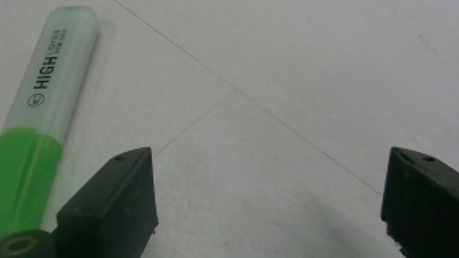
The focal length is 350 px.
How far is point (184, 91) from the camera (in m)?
0.16
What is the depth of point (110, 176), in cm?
7.8
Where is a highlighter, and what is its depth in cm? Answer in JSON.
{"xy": [8, 200], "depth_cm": 12.2}
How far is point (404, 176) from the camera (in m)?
0.09
